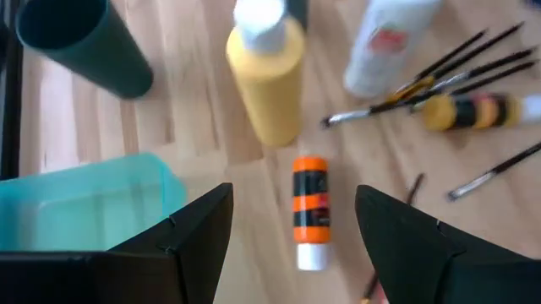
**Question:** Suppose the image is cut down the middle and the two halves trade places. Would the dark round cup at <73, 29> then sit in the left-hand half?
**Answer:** no

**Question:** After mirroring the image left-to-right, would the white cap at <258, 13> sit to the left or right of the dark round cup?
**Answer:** left

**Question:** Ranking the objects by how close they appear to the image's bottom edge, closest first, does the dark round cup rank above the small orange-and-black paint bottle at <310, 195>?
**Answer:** no

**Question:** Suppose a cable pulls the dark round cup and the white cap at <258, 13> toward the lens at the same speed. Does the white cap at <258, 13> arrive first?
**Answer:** yes

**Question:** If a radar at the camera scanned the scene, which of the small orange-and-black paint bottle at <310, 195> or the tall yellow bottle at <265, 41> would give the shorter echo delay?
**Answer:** the tall yellow bottle

